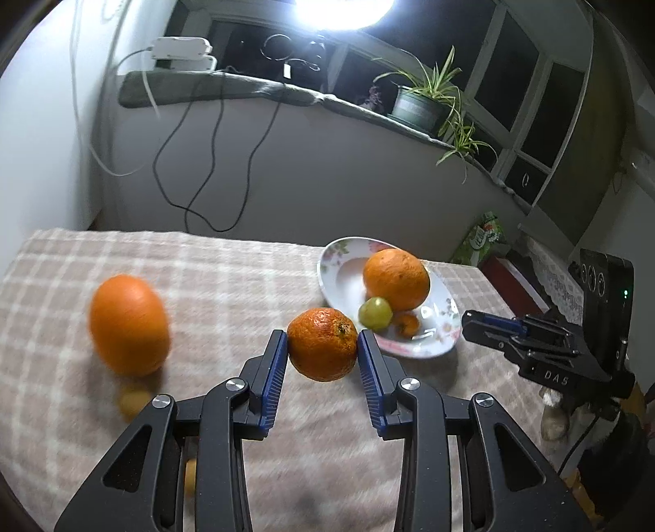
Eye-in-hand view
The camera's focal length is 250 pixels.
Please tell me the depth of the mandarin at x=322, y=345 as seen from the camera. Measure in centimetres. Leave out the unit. 10.8
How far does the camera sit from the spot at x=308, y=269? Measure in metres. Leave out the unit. 0.295
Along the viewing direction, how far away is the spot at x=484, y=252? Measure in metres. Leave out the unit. 0.797
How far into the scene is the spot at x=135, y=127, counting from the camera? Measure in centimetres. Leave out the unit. 34.2
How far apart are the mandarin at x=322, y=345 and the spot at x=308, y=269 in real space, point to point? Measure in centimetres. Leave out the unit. 19.0
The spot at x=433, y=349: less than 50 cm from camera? yes
